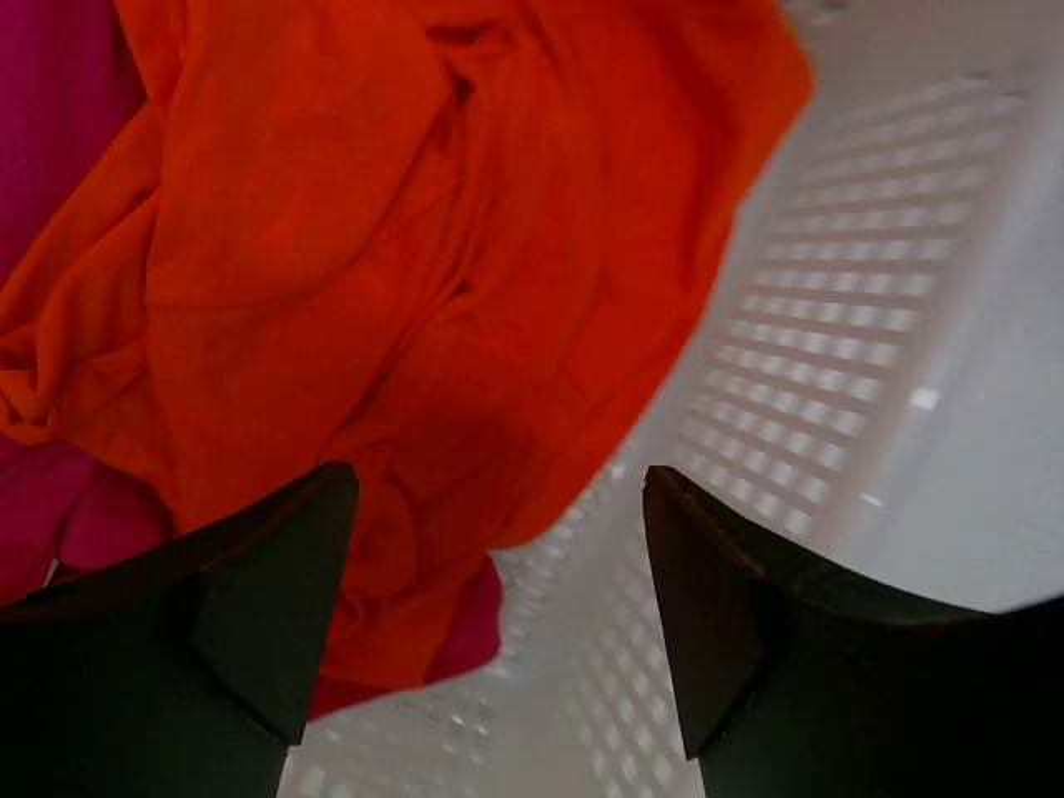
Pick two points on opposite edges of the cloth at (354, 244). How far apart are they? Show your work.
Physical span ≈ 18.9 cm
Edges: (123, 132), (654, 390)
Apparent span = √((654 − 123)² + (390 − 132)²) = 590 px
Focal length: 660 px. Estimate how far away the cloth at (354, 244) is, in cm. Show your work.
Depth = focal length × physical span ÷ apparent span = 660 × 18.9 ÷ 590 = 21.1 cm
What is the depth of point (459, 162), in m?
0.21
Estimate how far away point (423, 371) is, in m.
0.22
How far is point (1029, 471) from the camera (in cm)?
26.7
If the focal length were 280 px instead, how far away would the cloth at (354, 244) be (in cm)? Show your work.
Depth = focal length × physical span ÷ apparent span = 280 × 18.9 ÷ 590 = 9.0 cm
